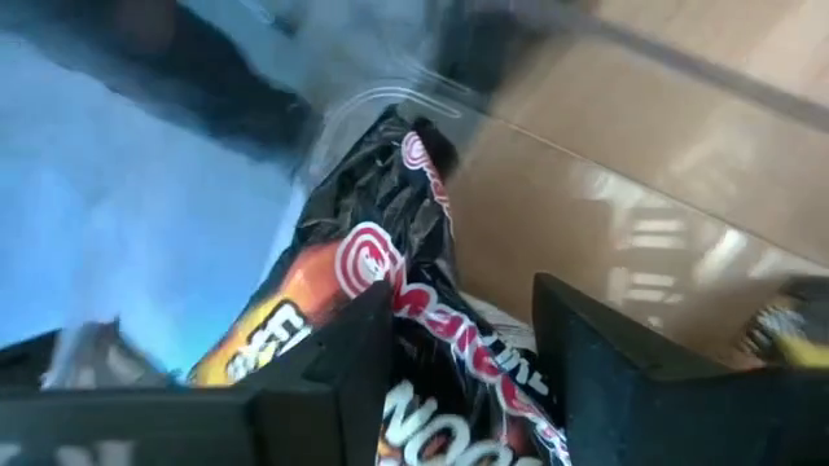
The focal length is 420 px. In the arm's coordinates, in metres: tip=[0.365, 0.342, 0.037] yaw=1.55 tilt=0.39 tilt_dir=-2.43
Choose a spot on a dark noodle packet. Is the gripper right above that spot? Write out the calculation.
Dark noodle packet: at (434, 360)
Where the gripper would land: (453, 306)
Offset right in the image ≈ -0.001 m
Offset up in the image ≈ -0.007 m
Image right, in the arm's axes = (cos(yaw), sin(yaw)) = (cos(1.55), sin(1.55)) = (0.021, 1.000)
Image up, in the arm's axes = (-sin(yaw), cos(yaw)) = (-1.000, 0.021)
Move = offset right × image right + offset up × image up = -0.001 × (0.021, 1.000) + (-0.007) × (-1.000, 0.021) = (0.007, -0.001) m
Goal = tip + move = (0.365, 0.342) + (0.007, -0.001) = (0.372, 0.341) m
Length of the move = √(0.007² + (-0.001)²) = 0.007 m
Lined up (within 0.02 m)? 0.007 < 0.02, so yes
